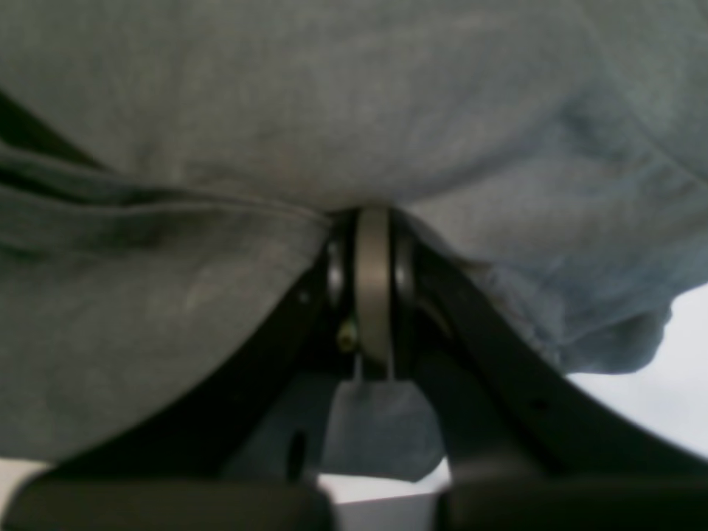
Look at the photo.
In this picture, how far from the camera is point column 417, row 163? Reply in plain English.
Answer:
It's 4.3 inches away.
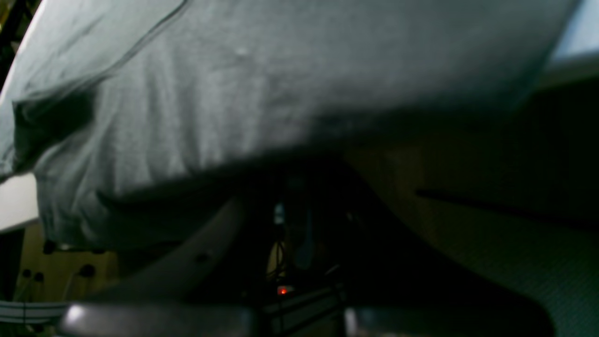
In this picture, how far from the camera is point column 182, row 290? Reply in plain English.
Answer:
It's 1.9 inches away.
